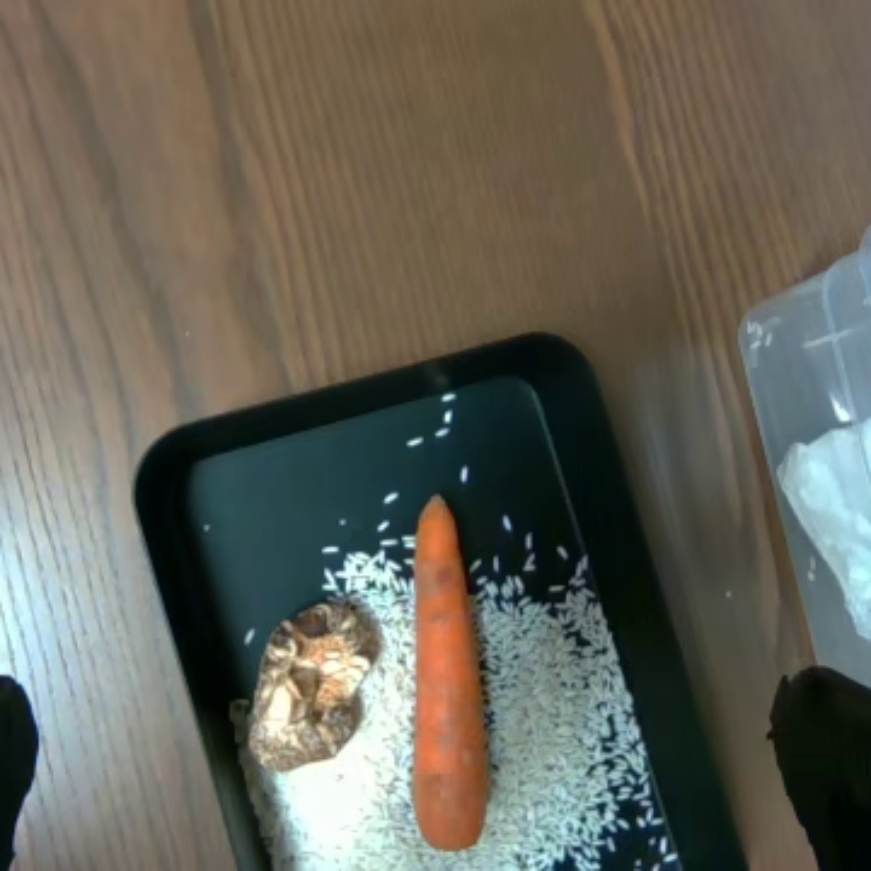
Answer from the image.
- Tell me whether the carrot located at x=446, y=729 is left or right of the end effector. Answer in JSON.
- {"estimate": "right"}
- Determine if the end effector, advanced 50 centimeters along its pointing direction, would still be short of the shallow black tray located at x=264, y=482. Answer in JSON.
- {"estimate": false}
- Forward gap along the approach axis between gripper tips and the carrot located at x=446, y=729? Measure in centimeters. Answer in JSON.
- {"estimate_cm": 15}
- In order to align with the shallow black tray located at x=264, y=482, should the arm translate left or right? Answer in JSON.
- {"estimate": "left"}
